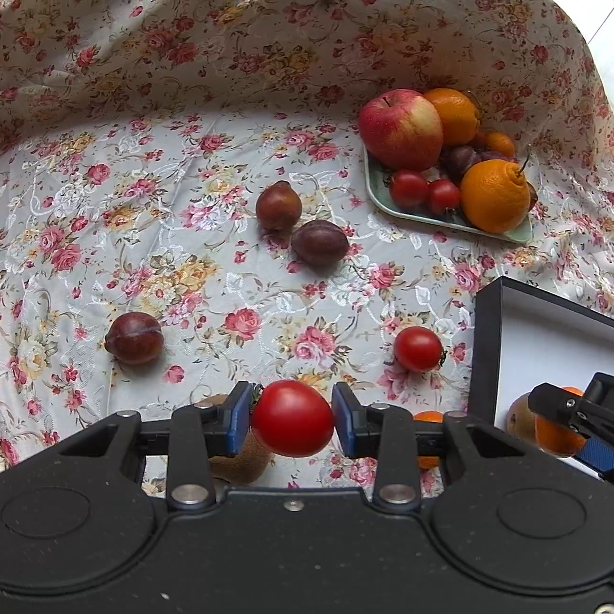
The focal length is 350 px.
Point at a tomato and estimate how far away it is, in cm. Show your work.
Position in the image: (293, 421)
Edges: (258, 402), (330, 438)
Span in pixels = √((330 − 258)² + (438 − 402)²) = 80 px
Actual span ≈ 3.2 cm
Depth = focal length × actual span / span in pixels = 350 × 3.2 / 80 = 14.0 cm
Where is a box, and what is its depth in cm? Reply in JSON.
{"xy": [532, 337], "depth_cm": 26.9}
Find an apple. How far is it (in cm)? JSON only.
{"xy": [400, 126], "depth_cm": 24.7}
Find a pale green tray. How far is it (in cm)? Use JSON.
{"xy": [521, 235], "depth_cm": 30.0}
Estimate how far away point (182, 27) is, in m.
0.237
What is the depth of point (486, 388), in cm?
22.3
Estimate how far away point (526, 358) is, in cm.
26.2
